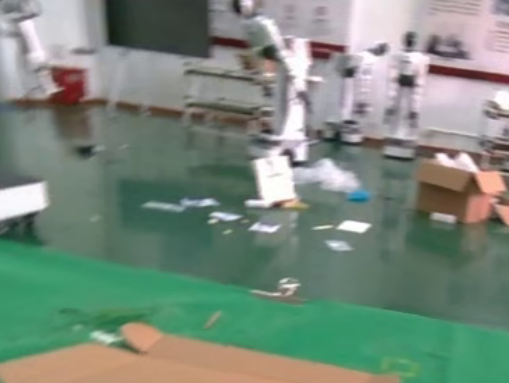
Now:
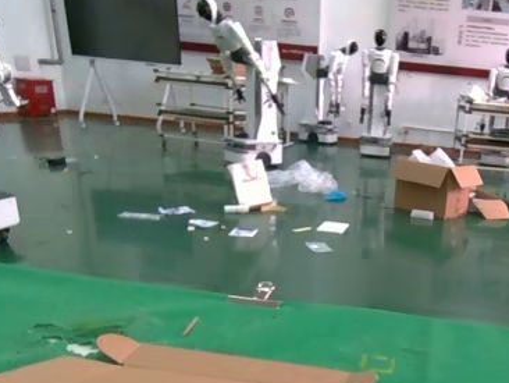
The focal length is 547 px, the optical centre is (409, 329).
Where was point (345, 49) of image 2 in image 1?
[374, 50]
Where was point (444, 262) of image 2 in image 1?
[462, 267]
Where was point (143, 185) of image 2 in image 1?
[168, 176]
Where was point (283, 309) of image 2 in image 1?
[305, 307]
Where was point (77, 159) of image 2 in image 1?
[105, 148]
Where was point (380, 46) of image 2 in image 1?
[409, 48]
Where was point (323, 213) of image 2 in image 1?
[344, 212]
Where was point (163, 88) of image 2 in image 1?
[192, 81]
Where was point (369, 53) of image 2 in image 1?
[397, 55]
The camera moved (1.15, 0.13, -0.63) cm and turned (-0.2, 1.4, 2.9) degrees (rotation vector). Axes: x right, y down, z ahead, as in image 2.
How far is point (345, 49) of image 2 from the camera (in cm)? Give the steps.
Same point in image 1: (374, 50)
Lens distortion: small
With the camera's turn undone = (374, 50) rotated by (0.2, -1.4, -2.9) degrees = (346, 49)
Shift in x = 346 - 345 = 1 px, too small to triangulate
Depth by eye: about 599.4 cm
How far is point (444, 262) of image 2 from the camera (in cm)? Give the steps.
Same point in image 1: (462, 267)
Lens distortion: small
With the camera's turn undone = (462, 267) rotated by (0.2, -1.4, -2.9) degrees = (445, 263)
Shift in x = 445 - 444 = 1 px, too small to triangulate
Depth by eye: about 340.2 cm
